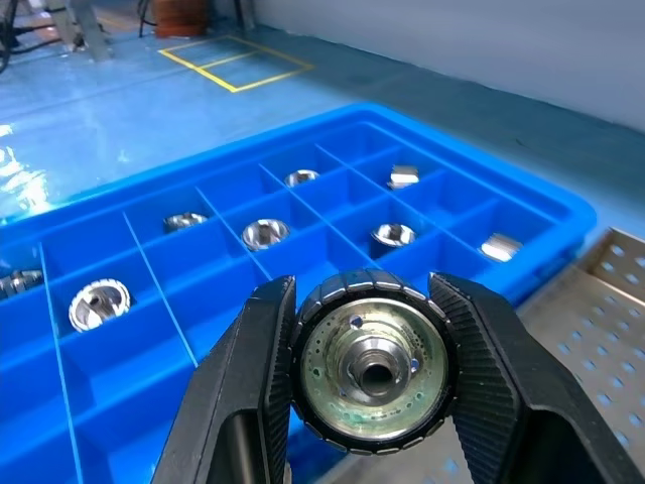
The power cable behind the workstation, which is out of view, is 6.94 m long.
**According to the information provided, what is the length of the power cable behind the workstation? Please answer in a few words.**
6.94 m

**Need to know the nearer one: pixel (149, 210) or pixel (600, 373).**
pixel (600, 373)

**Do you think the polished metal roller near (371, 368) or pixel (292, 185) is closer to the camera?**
the polished metal roller near (371, 368)

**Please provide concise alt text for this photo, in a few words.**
Gripper with round part above blue divided tray

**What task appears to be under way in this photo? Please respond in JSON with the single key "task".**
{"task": "handling metal parts at a compartmented tray"}

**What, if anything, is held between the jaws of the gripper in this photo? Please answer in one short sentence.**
The gripper is holding a round metal part with a dark ridged rim and a hole at its centre.

